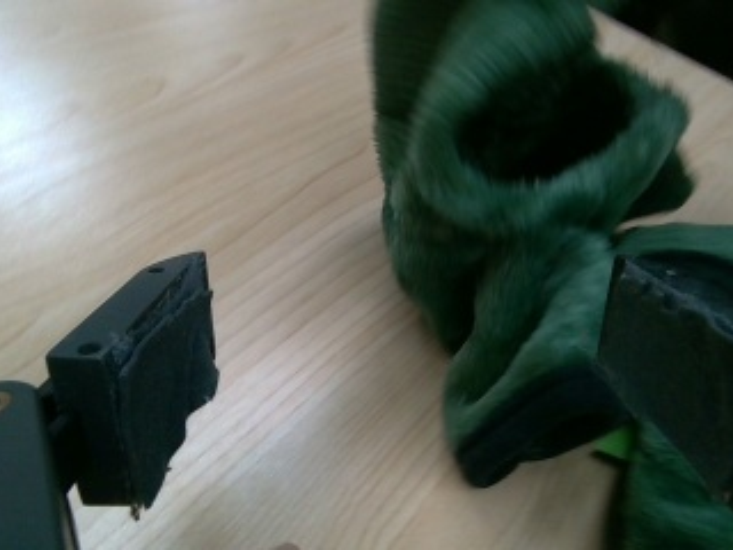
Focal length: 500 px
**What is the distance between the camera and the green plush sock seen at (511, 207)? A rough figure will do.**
14 centimeters

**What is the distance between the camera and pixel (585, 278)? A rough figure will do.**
14 centimeters

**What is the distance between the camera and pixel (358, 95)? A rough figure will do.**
27 centimeters

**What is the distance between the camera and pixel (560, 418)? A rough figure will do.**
14 centimeters

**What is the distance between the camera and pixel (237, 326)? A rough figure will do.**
16 centimeters

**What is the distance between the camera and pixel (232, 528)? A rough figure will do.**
13 centimeters

